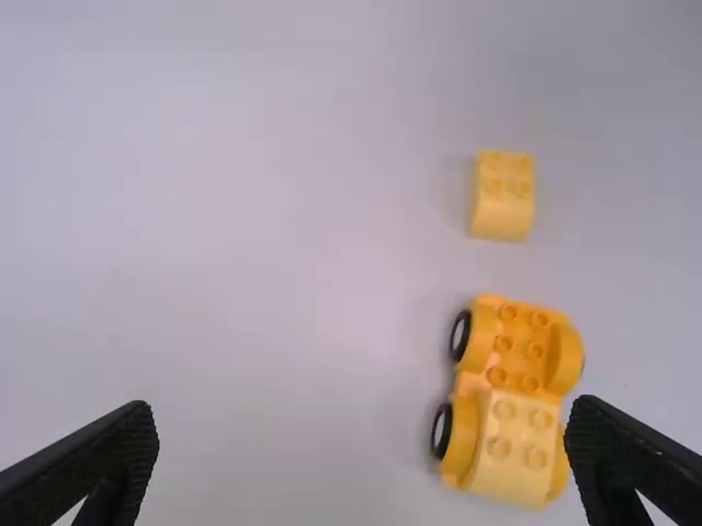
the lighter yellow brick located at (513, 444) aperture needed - 0.033 m.
